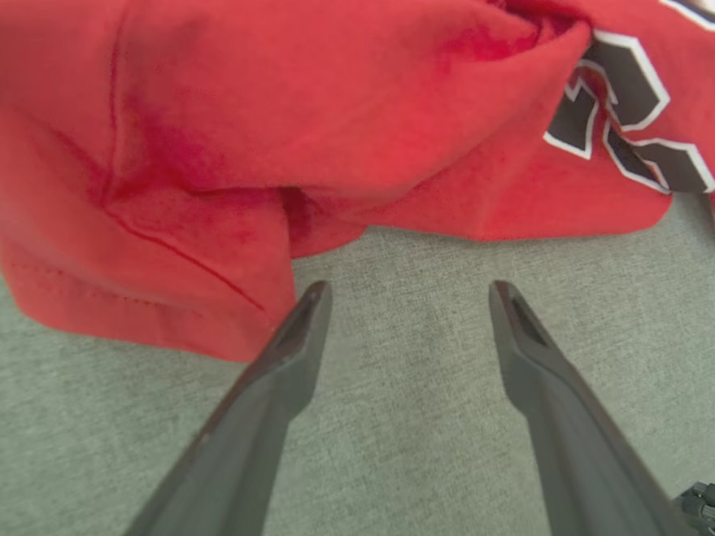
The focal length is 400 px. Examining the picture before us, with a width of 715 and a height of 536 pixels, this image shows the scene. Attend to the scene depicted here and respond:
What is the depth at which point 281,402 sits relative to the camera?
0.078 metres

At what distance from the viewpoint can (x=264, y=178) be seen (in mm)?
86

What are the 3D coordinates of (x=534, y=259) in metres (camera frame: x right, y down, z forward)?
(0.064, -0.003, 0.138)

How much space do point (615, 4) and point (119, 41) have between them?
0.371 feet

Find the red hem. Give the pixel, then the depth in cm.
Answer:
(154, 294), 10.0 cm

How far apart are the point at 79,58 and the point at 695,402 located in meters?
0.223

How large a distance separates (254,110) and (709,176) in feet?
0.484

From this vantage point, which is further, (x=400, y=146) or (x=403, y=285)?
(x=403, y=285)

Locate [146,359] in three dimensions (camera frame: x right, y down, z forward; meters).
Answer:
(-0.054, 0.023, 0.110)

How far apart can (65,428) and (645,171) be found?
19.8cm

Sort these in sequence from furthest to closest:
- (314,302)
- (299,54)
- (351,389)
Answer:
(351,389)
(314,302)
(299,54)

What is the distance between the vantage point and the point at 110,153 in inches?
3.17

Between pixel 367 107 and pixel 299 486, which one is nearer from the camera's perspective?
pixel 367 107

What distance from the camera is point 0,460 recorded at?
101 millimetres

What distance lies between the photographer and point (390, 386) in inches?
4.78

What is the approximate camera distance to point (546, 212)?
12.6 cm

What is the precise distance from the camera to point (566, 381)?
68mm

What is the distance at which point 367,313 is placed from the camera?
0.123 meters
